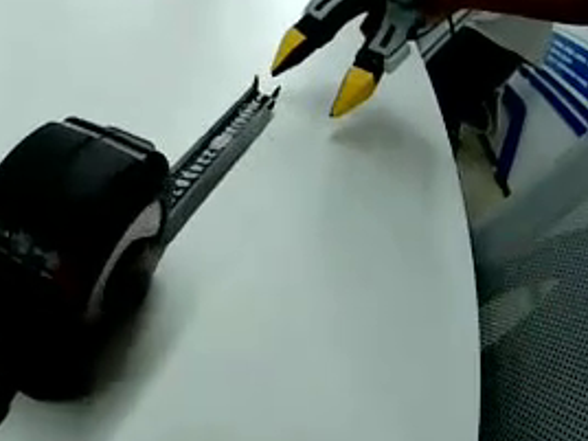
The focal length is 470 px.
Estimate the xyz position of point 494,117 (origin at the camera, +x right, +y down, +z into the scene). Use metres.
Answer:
(1.033, -0.496, 2.140)

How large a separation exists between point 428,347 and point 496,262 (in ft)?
0.60

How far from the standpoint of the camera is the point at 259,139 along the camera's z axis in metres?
0.35

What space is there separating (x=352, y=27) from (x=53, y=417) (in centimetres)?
87.9

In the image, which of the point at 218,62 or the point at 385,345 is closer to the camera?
the point at 385,345

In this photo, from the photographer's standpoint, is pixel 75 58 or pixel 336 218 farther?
pixel 75 58

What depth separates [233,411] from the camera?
17.7 cm

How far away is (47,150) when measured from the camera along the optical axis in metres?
0.12

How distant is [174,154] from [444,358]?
8.27 inches

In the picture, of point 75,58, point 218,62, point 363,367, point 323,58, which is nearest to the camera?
point 363,367

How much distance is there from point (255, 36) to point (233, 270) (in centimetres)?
43.0

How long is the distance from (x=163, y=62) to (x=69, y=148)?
0.31 m

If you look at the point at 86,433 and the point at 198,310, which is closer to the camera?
the point at 86,433

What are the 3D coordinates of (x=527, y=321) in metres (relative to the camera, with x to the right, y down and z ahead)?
(0.197, 0.076, 0.341)

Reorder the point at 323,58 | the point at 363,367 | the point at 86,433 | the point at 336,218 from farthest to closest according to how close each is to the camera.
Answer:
the point at 323,58
the point at 336,218
the point at 363,367
the point at 86,433

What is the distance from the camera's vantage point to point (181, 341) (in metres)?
0.19

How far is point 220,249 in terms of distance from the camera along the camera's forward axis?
9.61 inches

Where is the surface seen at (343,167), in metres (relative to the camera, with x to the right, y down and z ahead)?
(0.041, -0.041, 0.371)

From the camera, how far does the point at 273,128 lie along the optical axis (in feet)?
1.24

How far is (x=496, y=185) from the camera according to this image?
2912mm

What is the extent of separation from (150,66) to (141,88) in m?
0.05

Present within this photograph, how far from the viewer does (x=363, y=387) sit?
0.21 m

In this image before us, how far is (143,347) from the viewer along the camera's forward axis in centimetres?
18.1
